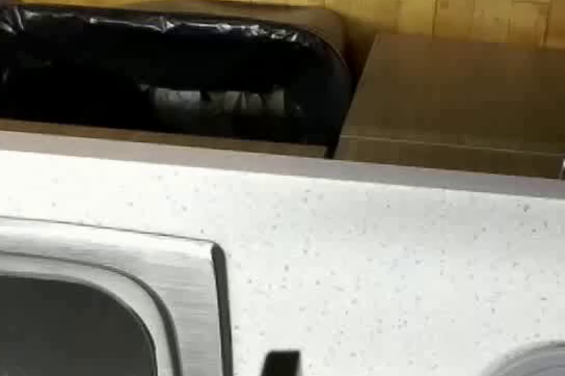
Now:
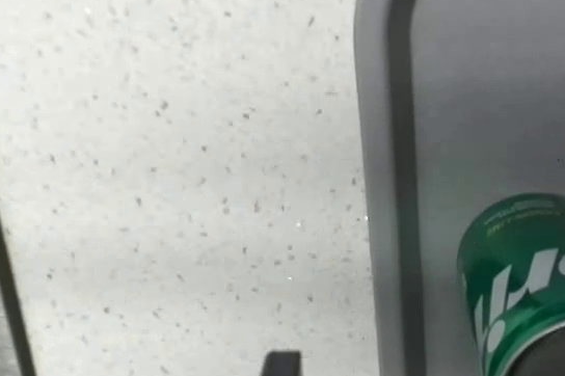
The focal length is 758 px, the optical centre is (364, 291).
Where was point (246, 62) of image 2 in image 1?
out of view
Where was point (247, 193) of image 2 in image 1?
out of view
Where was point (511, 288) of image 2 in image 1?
out of view
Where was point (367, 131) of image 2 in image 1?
out of view
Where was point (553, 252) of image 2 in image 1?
out of view
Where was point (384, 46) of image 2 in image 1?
out of view
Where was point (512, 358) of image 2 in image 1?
out of view
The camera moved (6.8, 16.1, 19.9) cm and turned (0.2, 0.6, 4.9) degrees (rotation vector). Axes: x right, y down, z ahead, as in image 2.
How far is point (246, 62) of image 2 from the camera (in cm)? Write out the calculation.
In image 1: out of view, so can't triangulate
Depth ≈ 28.2 cm
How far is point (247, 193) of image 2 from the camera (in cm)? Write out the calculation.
In image 1: out of view, so can't triangulate
Depth ≈ 30.5 cm
